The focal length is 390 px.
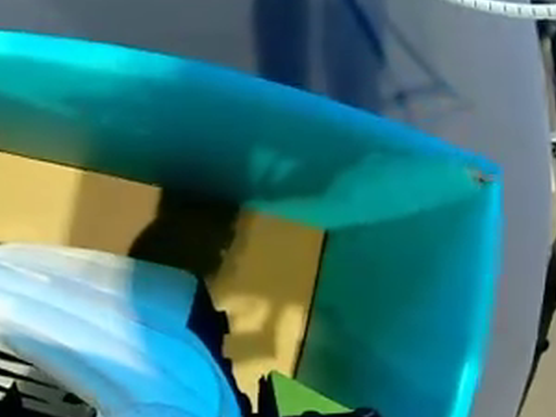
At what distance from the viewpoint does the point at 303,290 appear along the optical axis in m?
0.232

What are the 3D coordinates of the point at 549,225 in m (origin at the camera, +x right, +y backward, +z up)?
(0.260, -0.308, -0.013)

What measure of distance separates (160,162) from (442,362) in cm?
13.7

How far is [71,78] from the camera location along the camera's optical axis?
9.3cm

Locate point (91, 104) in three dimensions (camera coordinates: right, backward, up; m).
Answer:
(-0.057, -0.110, 0.033)

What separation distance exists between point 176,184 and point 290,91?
4.77 inches

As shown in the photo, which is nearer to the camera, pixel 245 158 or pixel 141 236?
pixel 245 158

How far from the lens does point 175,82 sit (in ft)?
0.301

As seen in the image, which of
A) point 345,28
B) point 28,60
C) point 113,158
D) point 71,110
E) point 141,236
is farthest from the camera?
point 345,28

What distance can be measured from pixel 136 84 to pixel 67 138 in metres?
0.077

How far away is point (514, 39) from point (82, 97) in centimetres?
40.7

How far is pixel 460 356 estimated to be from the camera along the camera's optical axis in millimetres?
105

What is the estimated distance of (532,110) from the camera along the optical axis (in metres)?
0.320

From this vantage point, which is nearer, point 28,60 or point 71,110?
point 28,60

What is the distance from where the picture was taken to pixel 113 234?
207 mm

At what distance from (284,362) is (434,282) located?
12.8 centimetres

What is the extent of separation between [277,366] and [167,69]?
187 mm

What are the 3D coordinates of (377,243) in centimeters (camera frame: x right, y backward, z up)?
(4.5, -17.4, -1.6)

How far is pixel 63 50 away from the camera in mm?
84

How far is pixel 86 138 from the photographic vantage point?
147mm

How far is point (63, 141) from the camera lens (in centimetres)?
15.5

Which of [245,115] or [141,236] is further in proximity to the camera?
[141,236]

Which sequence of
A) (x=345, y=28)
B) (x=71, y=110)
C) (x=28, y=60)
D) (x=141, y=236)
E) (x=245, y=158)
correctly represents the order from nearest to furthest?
(x=28, y=60) → (x=71, y=110) → (x=245, y=158) → (x=141, y=236) → (x=345, y=28)
